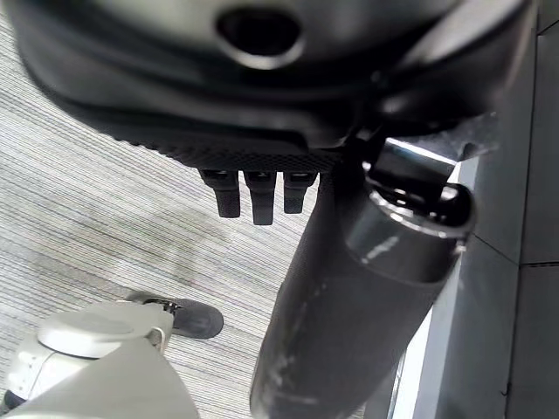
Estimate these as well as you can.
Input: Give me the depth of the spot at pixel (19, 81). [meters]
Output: The spot at pixel (19, 81) appears at a camera distance of 0.477 m.
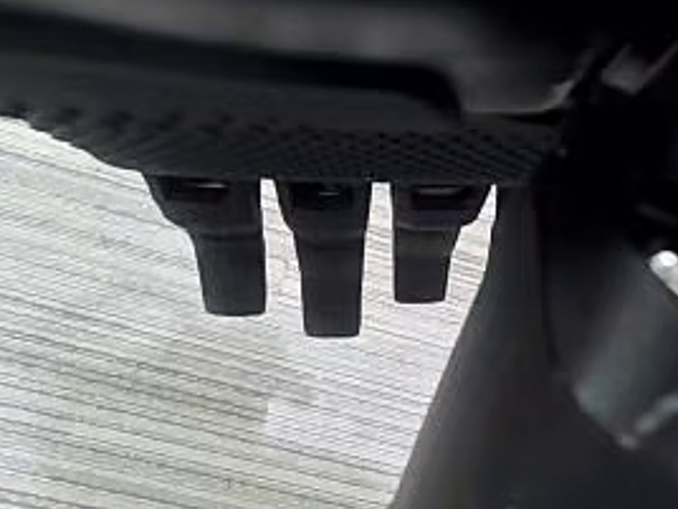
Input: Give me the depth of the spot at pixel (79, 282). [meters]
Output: The spot at pixel (79, 282) appears at a camera distance of 0.639 m.
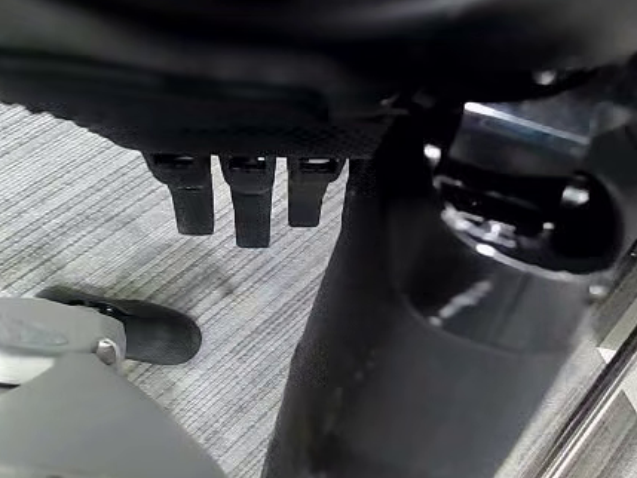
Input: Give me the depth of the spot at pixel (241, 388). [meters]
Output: The spot at pixel (241, 388) appears at a camera distance of 0.602 m.
